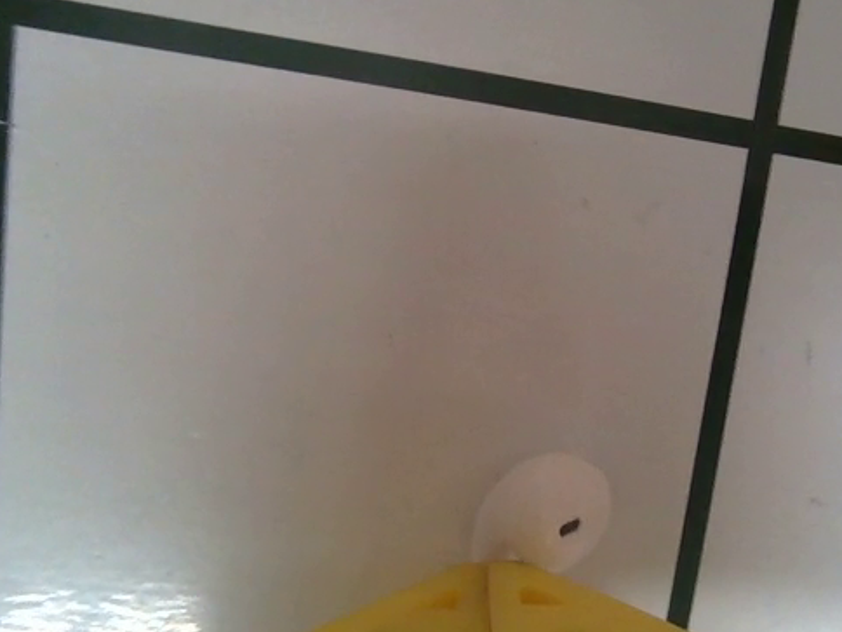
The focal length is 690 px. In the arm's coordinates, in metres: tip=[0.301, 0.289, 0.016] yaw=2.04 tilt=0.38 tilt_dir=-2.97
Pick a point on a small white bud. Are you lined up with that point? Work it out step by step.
Small white bud: at (541, 510)
Where the gripper would land: (483, 578)
Offset right in the picture ~ 0.009 m
Offset up in the picture ~ 0.010 m
Picture right, in the arm's axes = (cos(yaw), sin(yaw)) = (cos(2.04), sin(2.04)) = (-0.452, 0.892)
Picture up, in the arm's axes = (-sin(yaw), cos(yaw)) = (-0.892, -0.452)
Move = offset right * picture right + offset up * picture up = 0.009 * (-0.452, 0.892) + 0.010 * (-0.892, -0.452) = (-0.013, 0.004) m
Goal = tip + move = (0.301, 0.289) + (-0.013, 0.004) = (0.288, 0.293) m
Distance to move = sqrt((-0.013)**2 + 0.004**2) = 0.014 m
Lined up (within 0.02 m)? 0.014 < 0.02, so yes
